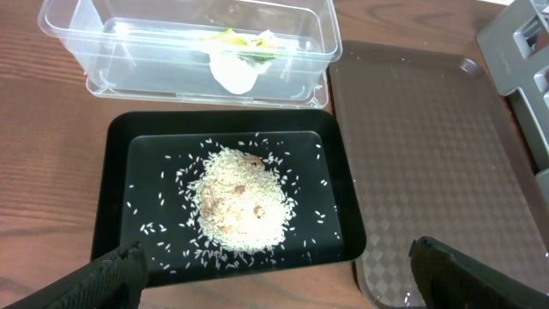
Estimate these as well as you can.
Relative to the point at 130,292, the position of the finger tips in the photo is higher.
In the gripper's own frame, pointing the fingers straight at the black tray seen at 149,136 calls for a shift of 157 mm left and 58 mm down.
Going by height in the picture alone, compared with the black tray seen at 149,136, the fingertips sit lower.
